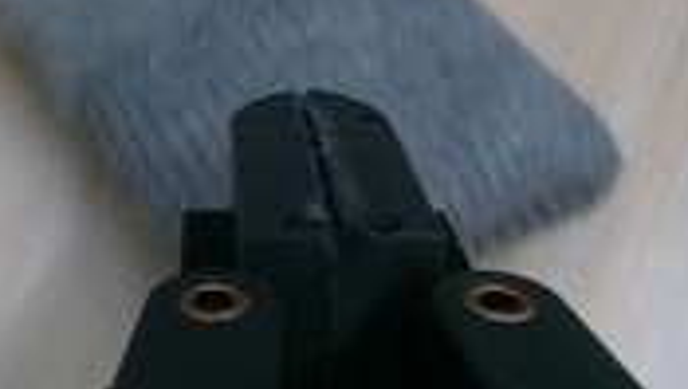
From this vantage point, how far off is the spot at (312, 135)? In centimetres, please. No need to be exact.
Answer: 10 cm
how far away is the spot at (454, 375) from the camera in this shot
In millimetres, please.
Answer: 72 mm
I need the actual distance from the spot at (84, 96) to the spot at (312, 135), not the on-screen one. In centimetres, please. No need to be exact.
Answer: 7 cm
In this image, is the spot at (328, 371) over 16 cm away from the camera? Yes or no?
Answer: no
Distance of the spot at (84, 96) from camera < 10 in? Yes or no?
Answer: yes
